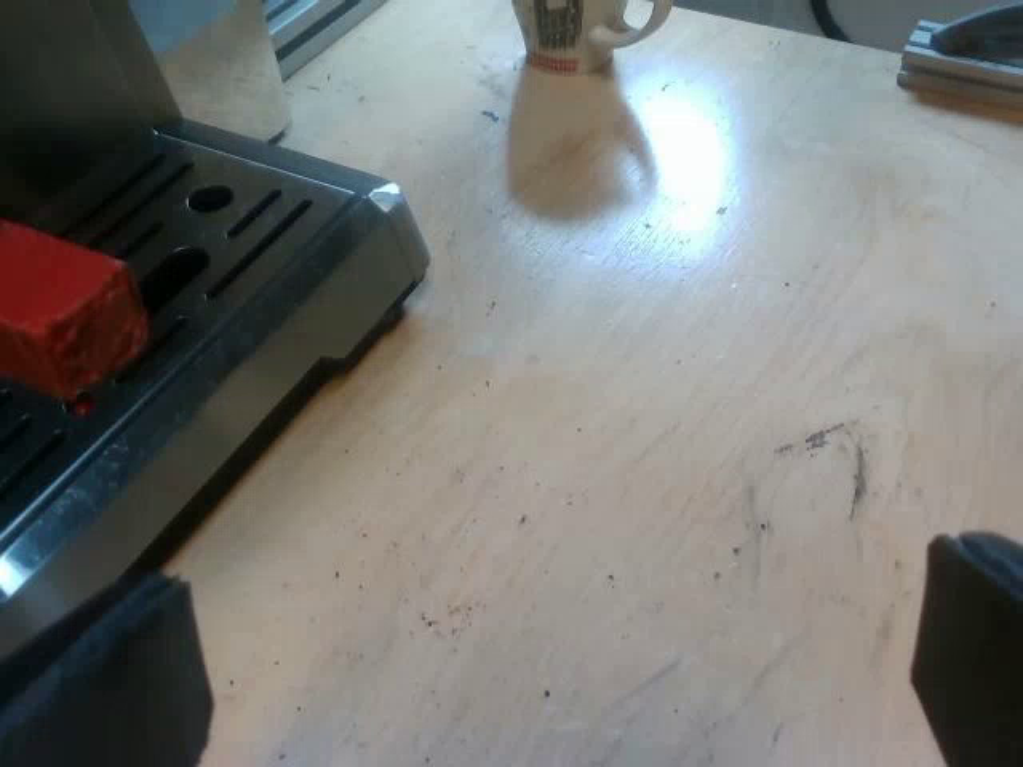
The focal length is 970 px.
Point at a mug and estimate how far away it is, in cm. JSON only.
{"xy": [573, 35], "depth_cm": 54.2}
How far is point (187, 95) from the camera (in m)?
0.46
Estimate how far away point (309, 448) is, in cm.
38.0
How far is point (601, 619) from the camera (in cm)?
32.6
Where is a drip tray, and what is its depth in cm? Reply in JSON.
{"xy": [275, 256], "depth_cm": 37.3}
